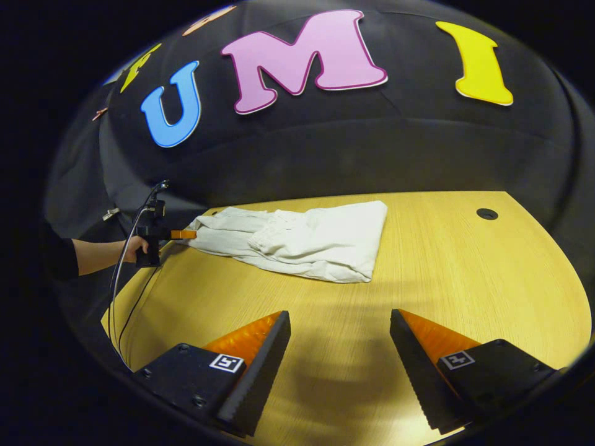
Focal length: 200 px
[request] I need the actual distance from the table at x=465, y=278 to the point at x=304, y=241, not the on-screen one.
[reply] 27.5 cm.
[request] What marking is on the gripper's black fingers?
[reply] Each one has a small square black-and-white tag on it.
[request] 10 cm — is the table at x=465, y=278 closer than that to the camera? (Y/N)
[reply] N.
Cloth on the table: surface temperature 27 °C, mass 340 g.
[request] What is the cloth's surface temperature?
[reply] The cloth's surface temperature is 27 °C.
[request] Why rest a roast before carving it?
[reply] Resting lets the juices settle, so less runs out when the meat is cut.
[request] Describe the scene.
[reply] A pale, folded piece of cloth lies on a light wood-look table in front of a black backdrop with colourful letters. On the left, a hand holds another gripper device at one end of the cloth. The black and orange fingers of the camera's own gripper show at the bottom.
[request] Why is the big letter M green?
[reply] It's pink, not green.
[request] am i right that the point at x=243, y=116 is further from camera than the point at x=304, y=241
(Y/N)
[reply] Y.
